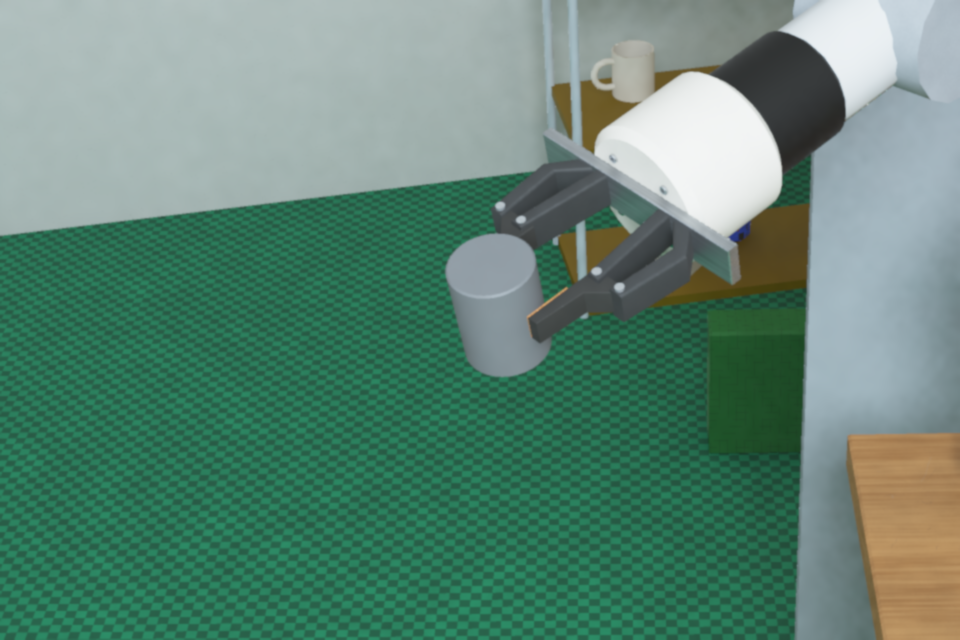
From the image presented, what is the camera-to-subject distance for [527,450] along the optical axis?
281.8 centimetres

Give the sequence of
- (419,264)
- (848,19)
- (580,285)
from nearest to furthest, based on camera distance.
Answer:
(580,285), (848,19), (419,264)

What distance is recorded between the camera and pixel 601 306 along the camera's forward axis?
0.89 metres

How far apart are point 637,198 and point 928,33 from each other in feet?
0.54

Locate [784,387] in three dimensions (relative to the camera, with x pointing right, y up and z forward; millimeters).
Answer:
(420, -93, 2713)

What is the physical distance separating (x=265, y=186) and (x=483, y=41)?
0.46m

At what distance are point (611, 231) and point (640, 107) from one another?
238.6cm

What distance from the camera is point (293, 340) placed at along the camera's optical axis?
3.10 meters

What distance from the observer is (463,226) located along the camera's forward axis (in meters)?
3.38

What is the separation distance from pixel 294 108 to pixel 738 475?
111.4cm

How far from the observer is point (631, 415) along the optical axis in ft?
9.43

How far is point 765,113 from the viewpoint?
3.017 feet

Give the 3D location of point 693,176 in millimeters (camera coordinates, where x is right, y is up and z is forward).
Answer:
(97, 65, 893)

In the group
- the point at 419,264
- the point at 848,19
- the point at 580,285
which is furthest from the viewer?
the point at 419,264

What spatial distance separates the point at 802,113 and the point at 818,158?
1.921 feet

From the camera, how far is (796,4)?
993 millimetres

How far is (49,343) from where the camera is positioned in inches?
123.52

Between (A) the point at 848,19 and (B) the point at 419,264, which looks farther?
(B) the point at 419,264

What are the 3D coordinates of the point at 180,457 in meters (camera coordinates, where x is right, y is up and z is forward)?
(-0.434, -0.199, 2.853)

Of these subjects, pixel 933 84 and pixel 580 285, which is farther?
pixel 933 84

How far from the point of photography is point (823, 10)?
3.142 ft

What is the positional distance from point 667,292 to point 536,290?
0.06 metres
